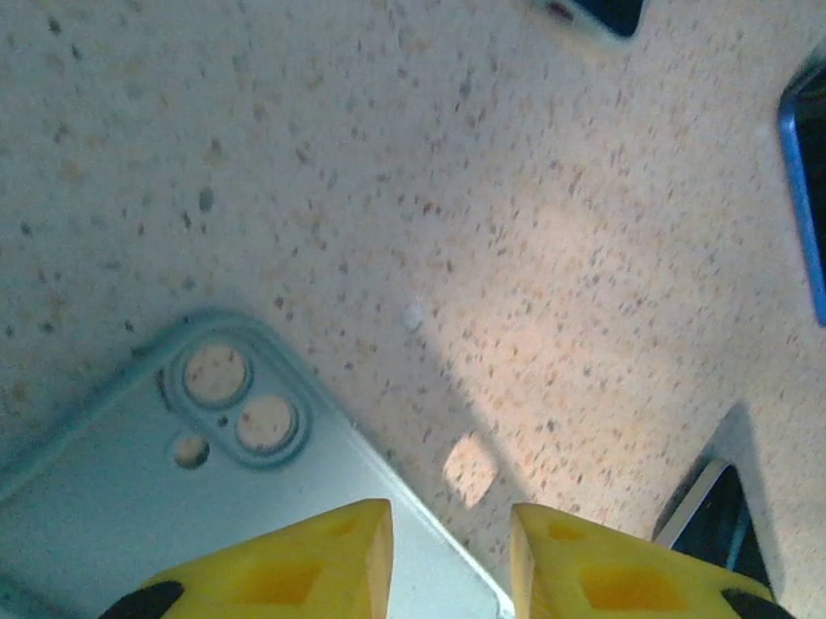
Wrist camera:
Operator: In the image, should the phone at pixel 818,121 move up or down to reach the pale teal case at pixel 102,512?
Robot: down
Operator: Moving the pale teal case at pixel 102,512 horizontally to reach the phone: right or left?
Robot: right
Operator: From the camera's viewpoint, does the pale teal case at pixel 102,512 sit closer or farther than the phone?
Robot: closer
